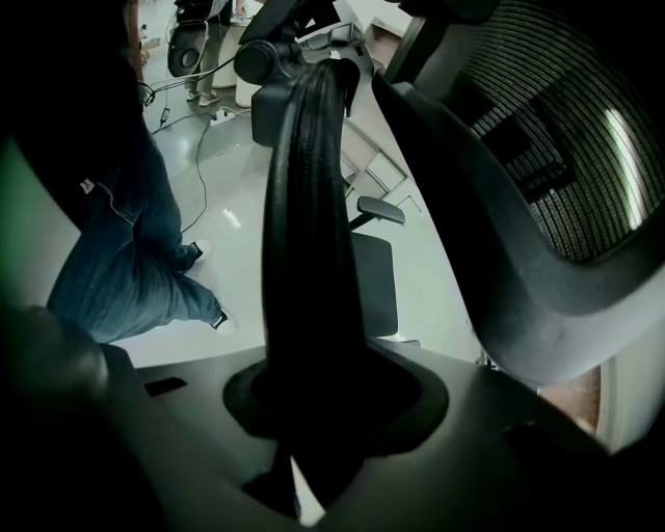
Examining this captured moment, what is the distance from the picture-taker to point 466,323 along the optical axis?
66.75 inches

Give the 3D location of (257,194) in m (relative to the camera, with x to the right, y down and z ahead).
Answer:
(-0.613, -0.529, 1.091)

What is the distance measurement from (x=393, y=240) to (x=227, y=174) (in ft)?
5.131

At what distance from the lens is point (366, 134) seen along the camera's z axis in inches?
28.65

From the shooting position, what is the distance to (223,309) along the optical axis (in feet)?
2.651

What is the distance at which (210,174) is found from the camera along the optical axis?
81.8 cm

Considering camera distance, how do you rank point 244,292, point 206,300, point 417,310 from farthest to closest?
point 417,310, point 244,292, point 206,300

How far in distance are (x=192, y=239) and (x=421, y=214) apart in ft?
6.671

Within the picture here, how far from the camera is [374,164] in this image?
2.734 ft

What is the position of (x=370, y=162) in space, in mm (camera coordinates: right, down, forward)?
(208, -604, 841)

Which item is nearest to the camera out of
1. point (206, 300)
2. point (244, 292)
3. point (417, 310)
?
point (206, 300)

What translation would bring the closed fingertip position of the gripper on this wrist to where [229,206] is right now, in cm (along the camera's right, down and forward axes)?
(-77.9, -46.9, 88.1)

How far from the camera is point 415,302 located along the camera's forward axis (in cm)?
144.5

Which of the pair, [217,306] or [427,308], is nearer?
[217,306]

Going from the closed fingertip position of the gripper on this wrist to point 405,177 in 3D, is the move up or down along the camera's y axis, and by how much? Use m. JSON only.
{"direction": "up", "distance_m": 0.536}

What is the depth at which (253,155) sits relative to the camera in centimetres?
97.1

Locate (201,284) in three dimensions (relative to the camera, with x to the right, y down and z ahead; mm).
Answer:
(-839, 134, 794)

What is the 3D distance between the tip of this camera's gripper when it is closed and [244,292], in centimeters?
97.9

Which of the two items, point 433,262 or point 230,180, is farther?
point 433,262

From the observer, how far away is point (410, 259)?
1.562 m

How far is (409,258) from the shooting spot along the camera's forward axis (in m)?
1.559

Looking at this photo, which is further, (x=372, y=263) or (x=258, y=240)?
(x=258, y=240)

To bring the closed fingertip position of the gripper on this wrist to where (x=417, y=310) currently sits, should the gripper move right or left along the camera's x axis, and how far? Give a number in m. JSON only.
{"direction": "right", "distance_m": 0.821}

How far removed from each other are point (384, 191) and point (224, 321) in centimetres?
124.2

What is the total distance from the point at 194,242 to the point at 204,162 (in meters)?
0.530

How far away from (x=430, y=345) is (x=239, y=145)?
244.8cm

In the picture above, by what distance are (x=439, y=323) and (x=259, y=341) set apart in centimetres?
175.9
